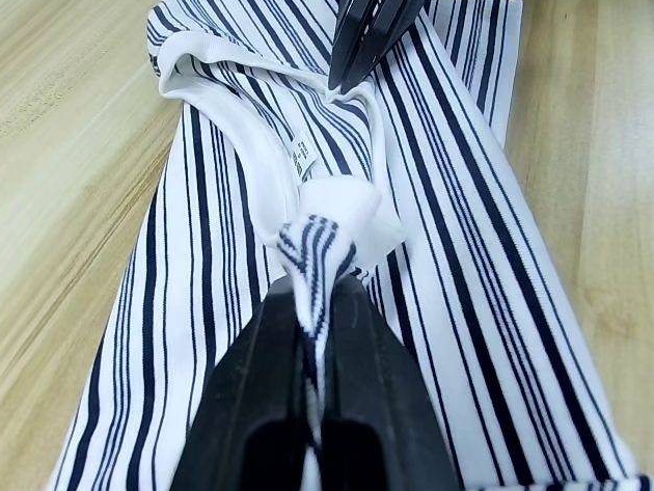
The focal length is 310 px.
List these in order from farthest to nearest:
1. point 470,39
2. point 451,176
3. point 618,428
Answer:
point 470,39
point 451,176
point 618,428

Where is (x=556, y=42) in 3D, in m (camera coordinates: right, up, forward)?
(0.131, 0.116, 0.183)

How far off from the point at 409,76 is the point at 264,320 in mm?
145

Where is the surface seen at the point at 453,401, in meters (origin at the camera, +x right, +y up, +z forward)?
(0.038, -0.047, 0.092)

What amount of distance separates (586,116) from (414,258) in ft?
0.411

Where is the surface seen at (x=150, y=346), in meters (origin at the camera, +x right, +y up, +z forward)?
(-0.063, -0.036, 0.110)

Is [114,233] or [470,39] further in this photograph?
[470,39]

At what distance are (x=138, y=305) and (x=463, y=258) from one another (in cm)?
12.1

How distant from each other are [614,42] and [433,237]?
0.185 m

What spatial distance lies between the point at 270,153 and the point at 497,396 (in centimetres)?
12.3

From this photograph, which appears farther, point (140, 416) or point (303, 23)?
point (303, 23)

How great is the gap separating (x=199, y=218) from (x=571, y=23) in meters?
0.241

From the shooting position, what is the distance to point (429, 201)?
0.125 meters

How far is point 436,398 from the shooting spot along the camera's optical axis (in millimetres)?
92

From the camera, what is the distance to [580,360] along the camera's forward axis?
96 millimetres

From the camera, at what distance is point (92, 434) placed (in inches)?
3.84

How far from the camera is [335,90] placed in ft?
0.510

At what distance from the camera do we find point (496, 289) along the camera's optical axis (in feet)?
0.350

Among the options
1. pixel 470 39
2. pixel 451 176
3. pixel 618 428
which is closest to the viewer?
pixel 618 428

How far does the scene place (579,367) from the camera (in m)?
0.095

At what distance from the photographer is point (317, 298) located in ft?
0.222

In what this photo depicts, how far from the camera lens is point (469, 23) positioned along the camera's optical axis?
18.9 centimetres

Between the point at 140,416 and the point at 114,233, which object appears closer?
the point at 140,416
